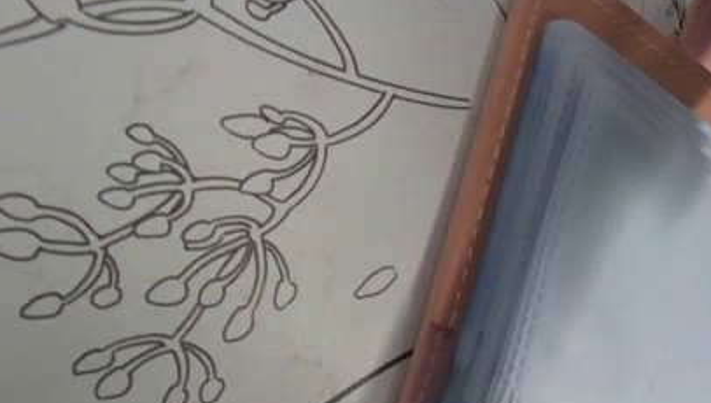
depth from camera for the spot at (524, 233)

104mm.

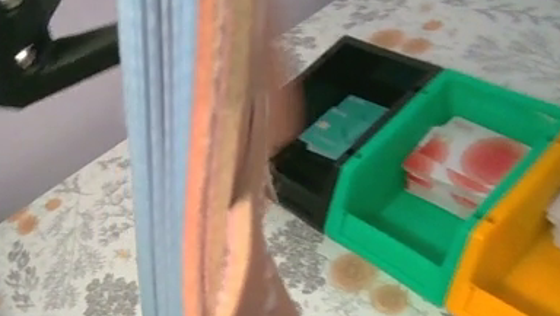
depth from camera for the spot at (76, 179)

752mm.

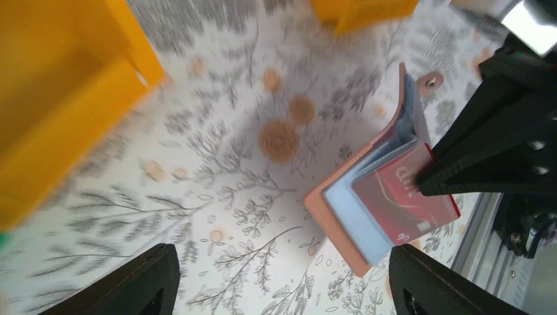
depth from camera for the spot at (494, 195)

414mm.

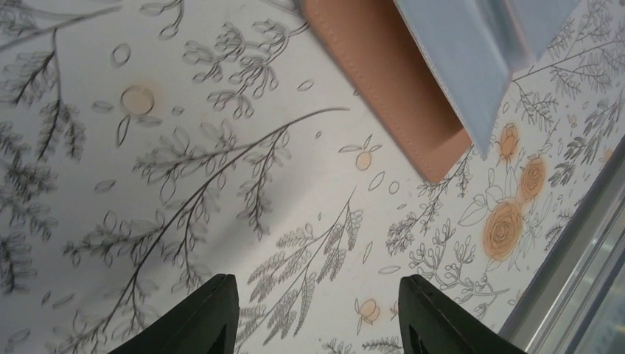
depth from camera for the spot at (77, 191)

94mm.

